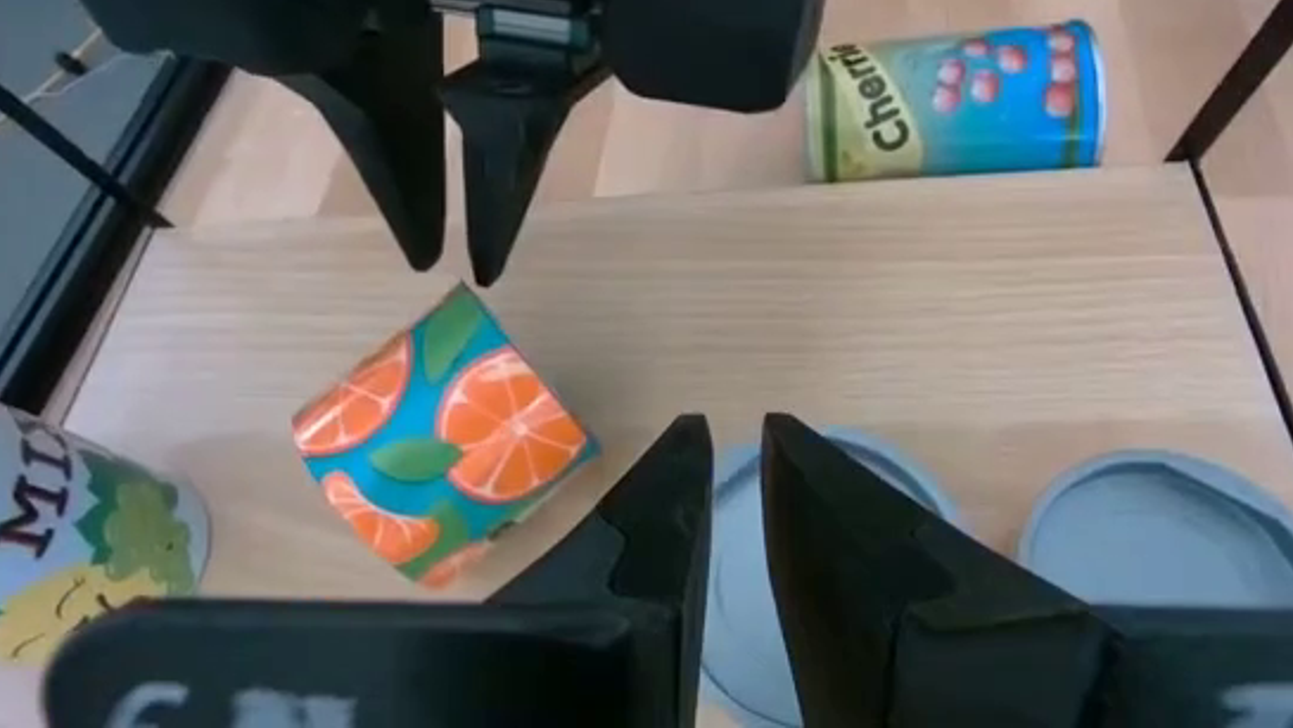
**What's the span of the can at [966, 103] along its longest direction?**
0.098 m

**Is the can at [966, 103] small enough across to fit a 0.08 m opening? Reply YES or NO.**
YES

